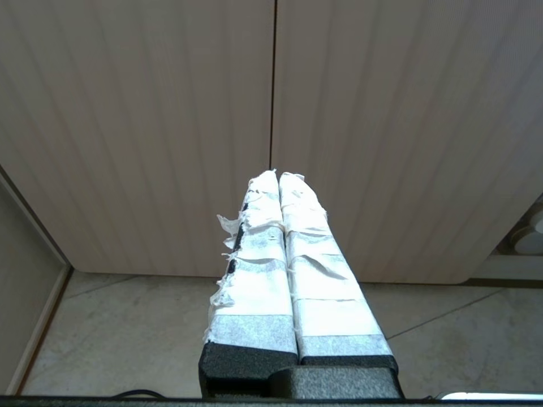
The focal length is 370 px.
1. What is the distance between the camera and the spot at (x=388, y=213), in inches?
24.9 inches
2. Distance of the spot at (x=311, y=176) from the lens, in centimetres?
56.5 centimetres
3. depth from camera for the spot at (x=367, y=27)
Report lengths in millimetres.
397 millimetres
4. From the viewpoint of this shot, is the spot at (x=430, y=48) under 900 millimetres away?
yes
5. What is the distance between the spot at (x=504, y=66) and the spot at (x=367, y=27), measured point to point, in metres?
0.166 metres
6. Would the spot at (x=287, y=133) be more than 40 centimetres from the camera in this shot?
yes
